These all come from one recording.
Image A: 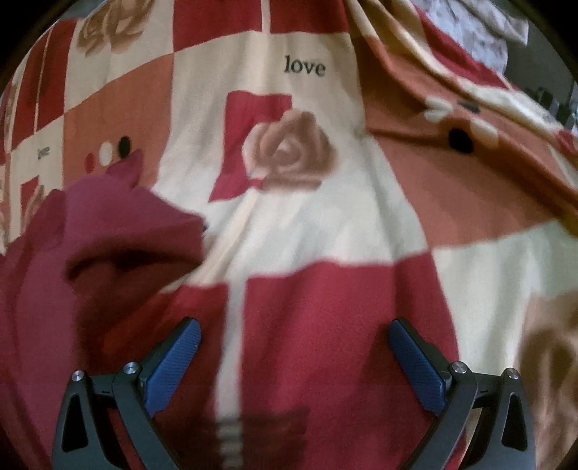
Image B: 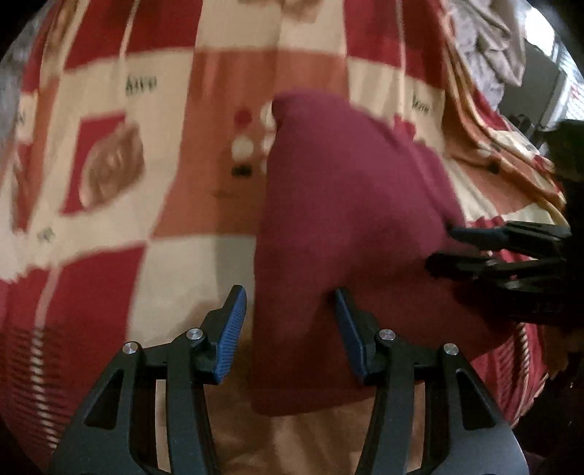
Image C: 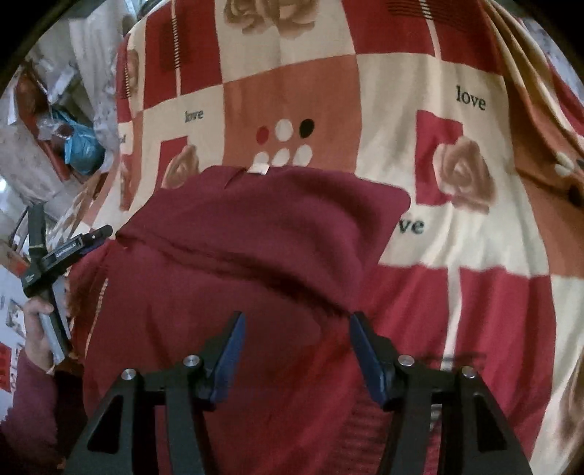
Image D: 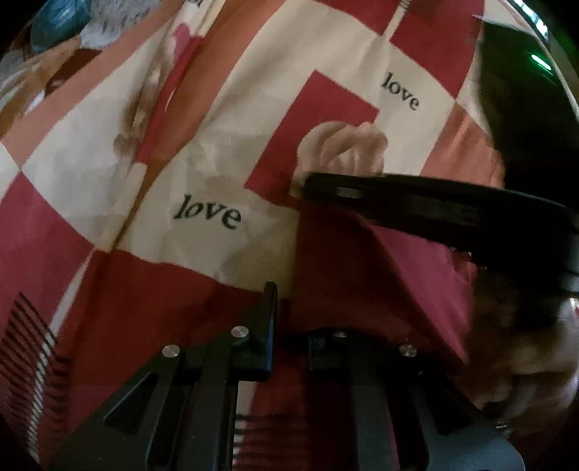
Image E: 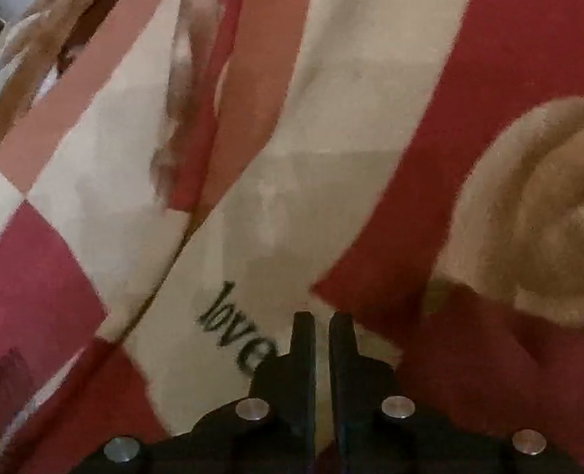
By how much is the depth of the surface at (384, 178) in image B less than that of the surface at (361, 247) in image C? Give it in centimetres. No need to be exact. 2 centimeters
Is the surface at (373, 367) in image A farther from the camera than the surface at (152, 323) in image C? no
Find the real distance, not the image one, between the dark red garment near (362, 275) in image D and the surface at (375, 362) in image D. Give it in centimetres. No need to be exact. 6 centimeters
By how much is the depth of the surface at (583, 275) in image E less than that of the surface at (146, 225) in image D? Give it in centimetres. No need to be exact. 2 centimeters
